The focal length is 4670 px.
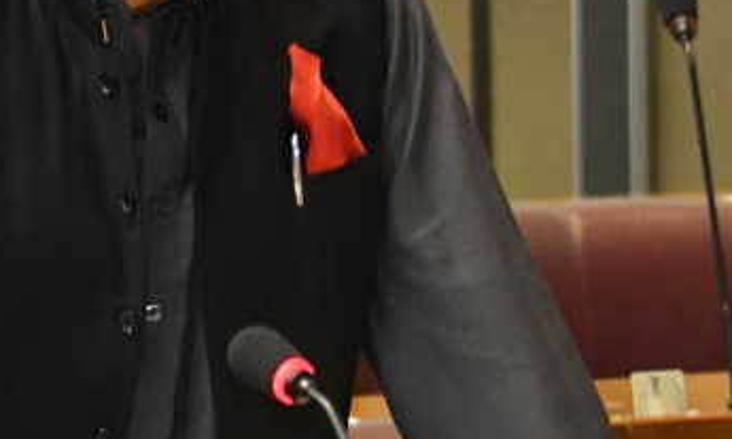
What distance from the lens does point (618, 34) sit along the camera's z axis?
1141 centimetres

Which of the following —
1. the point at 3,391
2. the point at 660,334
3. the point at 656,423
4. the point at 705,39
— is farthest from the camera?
the point at 705,39

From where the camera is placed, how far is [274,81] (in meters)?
3.32

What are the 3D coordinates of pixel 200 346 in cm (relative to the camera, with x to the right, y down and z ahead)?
(-12, 9, 325)

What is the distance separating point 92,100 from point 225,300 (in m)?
0.17

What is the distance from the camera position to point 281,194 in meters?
3.28

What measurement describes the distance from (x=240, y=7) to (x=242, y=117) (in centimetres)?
9

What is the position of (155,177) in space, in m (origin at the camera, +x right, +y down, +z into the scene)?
(-0.15, -0.03, 3.26)

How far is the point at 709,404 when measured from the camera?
612 centimetres

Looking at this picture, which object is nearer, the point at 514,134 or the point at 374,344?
the point at 374,344

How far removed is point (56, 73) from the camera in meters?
3.21

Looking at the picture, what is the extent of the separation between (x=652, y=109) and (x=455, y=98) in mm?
7976

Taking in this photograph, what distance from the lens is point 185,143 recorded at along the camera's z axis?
10.8 feet

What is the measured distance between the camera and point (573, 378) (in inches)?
129

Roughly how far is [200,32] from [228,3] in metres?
0.03

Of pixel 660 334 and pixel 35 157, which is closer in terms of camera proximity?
pixel 35 157

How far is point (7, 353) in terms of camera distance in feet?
10.2

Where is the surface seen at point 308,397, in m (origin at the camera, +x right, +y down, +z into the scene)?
(-0.03, 0.11, 2.79)

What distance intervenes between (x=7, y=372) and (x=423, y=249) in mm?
347

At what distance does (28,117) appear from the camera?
10.4 ft

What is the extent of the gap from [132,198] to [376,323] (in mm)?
290

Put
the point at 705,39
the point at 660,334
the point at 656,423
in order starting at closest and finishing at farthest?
the point at 656,423
the point at 660,334
the point at 705,39

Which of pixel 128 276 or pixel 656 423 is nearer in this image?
pixel 128 276
